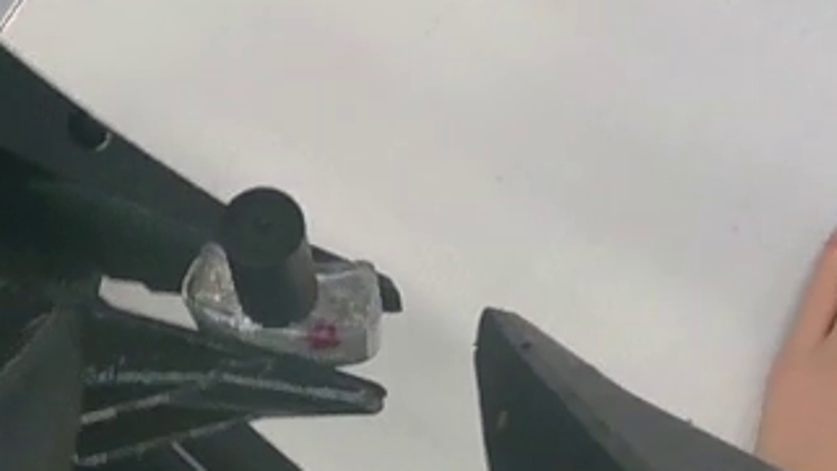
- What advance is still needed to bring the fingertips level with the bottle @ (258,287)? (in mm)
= 25
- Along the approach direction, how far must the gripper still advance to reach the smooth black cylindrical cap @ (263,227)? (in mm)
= 28
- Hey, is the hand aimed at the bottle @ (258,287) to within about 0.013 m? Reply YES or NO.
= NO
